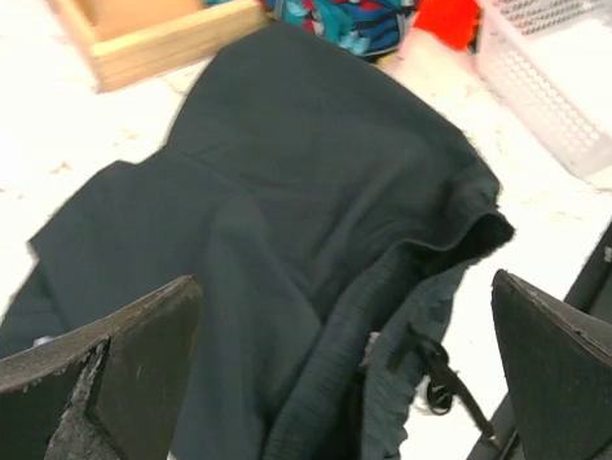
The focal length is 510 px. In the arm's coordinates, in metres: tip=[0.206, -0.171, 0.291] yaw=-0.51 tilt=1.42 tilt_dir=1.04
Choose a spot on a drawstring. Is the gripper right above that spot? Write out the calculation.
Drawstring: at (444, 386)
Spot straight below the gripper: (300, 427)
Offset right in the picture ≈ 0.115 m
Offset up in the picture ≈ 0.036 m
Picture right, in the arm's axes = (cos(yaw), sin(yaw)) = (cos(-0.51), sin(-0.51)) = (0.873, -0.488)
Picture up, in the arm's axes = (-sin(yaw), cos(yaw)) = (0.488, 0.873)
Move = offset right * picture right + offset up * picture up = 0.115 * (0.873, -0.488) + 0.036 * (0.488, 0.873) = (0.118, -0.025) m
Target = tip + move = (0.206, -0.171) + (0.118, -0.025) = (0.324, -0.196) m
Distance to move = sqrt(0.118^2 + (-0.025)^2) = 0.121 m
Lined up (within 0.02 m)? 0.121 >= 0.02, so no
